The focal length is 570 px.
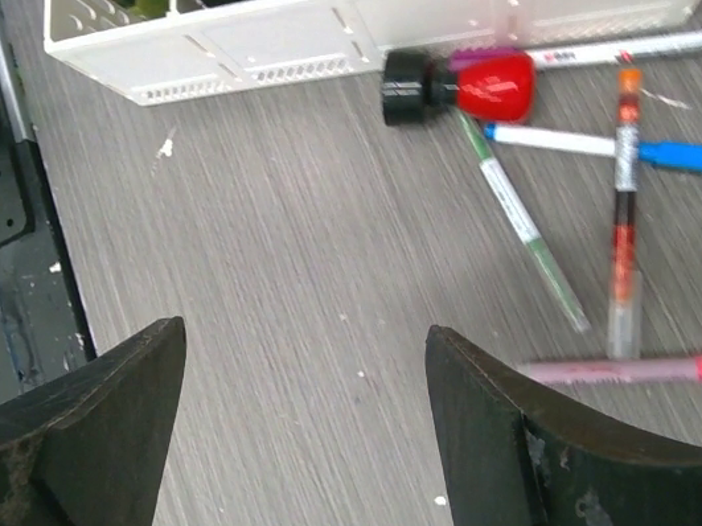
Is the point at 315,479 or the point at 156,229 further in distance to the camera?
the point at 156,229

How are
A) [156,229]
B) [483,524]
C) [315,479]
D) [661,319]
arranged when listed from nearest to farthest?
[483,524] → [661,319] → [315,479] → [156,229]

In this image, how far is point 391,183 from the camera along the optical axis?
0.34 meters

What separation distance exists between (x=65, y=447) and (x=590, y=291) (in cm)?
28.0

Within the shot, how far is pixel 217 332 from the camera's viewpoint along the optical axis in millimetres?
359

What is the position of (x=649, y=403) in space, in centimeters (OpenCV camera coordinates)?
(14.8, 7.0, 29.2)

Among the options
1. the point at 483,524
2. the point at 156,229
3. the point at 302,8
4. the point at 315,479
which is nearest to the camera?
the point at 483,524

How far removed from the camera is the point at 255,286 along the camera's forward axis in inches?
13.94

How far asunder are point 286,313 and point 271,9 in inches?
6.69

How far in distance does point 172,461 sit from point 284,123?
8.99 inches

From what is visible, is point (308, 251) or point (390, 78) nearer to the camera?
point (390, 78)

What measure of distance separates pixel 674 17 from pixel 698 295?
13.8 centimetres

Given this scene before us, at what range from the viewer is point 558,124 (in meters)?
0.32

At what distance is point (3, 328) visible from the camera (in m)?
0.40

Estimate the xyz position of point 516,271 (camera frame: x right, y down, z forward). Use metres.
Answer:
(0.088, 0.005, 0.314)

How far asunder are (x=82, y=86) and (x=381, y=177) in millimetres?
236

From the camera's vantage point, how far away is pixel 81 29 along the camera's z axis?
32.8 cm

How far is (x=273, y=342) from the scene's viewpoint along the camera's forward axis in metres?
0.35

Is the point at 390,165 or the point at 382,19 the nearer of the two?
the point at 382,19

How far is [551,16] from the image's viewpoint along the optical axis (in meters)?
0.29

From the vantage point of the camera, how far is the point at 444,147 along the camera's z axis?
330 mm

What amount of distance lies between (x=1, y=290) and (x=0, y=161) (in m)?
0.10

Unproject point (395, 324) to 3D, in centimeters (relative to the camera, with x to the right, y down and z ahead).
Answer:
(2.5, 3.5, 32.9)
